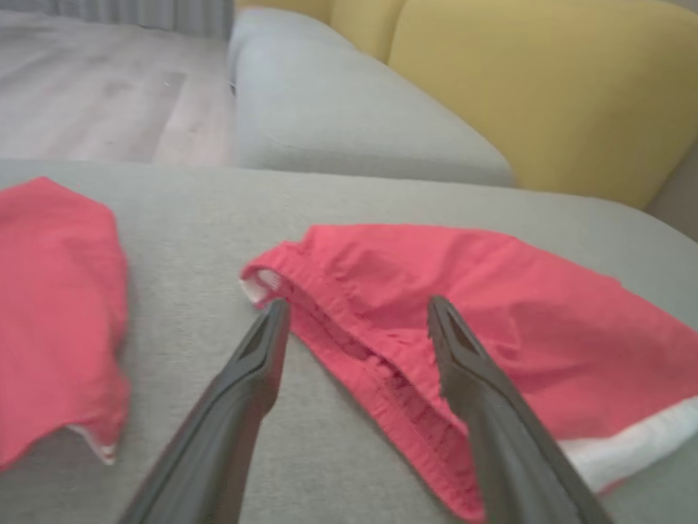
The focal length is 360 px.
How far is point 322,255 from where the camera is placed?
0.217 m

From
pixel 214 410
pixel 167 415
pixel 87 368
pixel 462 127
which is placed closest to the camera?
pixel 214 410

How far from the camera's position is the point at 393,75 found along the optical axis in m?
1.202

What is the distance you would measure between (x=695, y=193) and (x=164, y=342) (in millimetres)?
1032

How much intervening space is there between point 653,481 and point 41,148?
1539mm

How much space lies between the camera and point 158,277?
238mm

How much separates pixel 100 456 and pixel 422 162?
0.645 m

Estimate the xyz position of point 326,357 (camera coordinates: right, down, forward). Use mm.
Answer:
(-13, 56, 208)

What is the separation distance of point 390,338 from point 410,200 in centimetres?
23.3

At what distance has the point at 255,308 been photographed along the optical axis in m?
0.232

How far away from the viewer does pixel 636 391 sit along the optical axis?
226 millimetres

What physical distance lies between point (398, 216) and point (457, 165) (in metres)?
0.399

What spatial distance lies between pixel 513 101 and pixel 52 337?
95.0 centimetres

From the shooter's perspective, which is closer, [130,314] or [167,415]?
[167,415]

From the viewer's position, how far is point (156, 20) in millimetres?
2970

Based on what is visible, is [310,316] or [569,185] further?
[569,185]

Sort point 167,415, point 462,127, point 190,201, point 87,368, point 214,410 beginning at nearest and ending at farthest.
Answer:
point 214,410 < point 87,368 < point 167,415 < point 190,201 < point 462,127

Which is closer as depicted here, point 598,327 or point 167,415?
point 167,415

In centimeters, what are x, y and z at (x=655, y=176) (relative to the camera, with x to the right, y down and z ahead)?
(66.6, -18.7, 74.5)

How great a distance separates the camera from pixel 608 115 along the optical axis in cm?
64.5

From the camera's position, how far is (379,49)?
1.585 meters

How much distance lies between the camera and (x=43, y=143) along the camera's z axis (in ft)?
3.698

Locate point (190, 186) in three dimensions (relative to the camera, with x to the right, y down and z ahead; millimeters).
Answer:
(-154, -73, 350)
